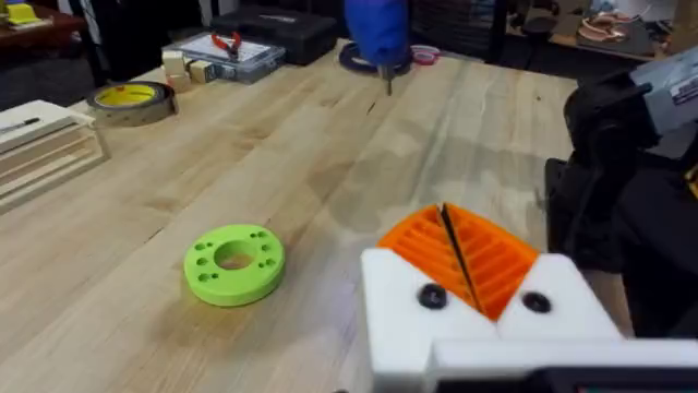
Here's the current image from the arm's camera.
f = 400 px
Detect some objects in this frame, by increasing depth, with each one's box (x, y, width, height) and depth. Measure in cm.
1. green plastic ring: [184, 225, 101, 82]; 37.2 cm
2. wooden block: [0, 124, 109, 90]; 44.7 cm
3. tape roll: [86, 81, 92, 46]; 60.3 cm
4. wooden block: [163, 50, 22, 26]; 64.1 cm
5. wooden block: [167, 73, 24, 20]; 66.1 cm
6. wooden block: [190, 60, 26, 24]; 69.5 cm
7. clear plastic organizer box: [164, 33, 121, 51]; 71.9 cm
8. red pliers: [210, 32, 31, 29]; 72.8 cm
9. black plastic case: [210, 5, 127, 61]; 77.4 cm
10. tape roll: [412, 51, 25, 15]; 86.9 cm

